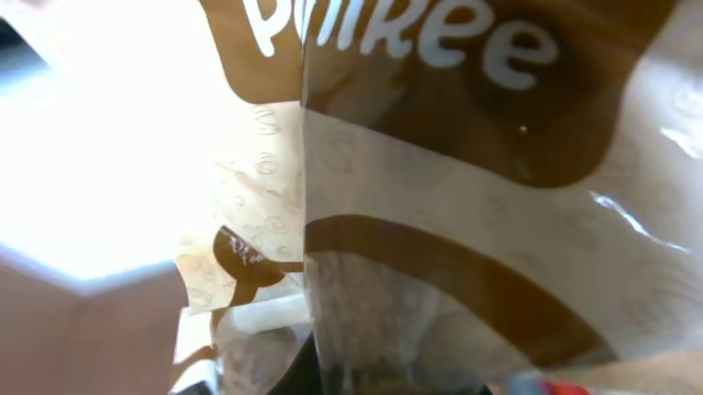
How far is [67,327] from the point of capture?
2.121ft

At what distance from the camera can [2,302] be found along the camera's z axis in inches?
22.00

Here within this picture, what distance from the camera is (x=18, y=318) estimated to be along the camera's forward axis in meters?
0.572
